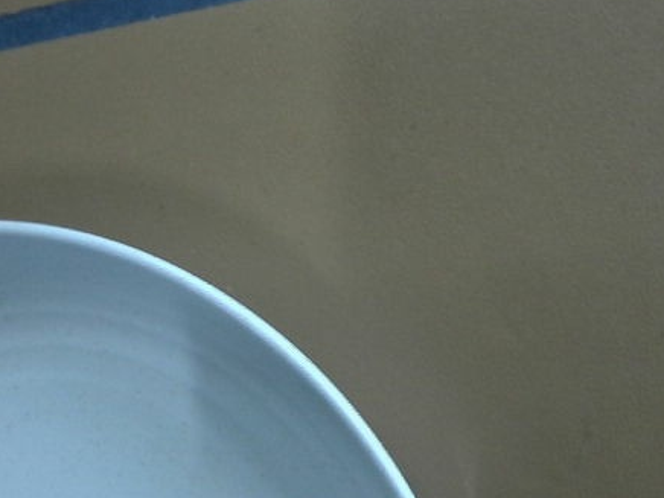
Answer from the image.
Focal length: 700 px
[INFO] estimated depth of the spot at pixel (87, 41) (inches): 7.6
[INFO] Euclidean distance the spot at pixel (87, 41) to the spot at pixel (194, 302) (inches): 3.1
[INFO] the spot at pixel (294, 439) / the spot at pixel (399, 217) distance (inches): 2.3
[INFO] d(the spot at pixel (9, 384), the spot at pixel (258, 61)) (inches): 4.2
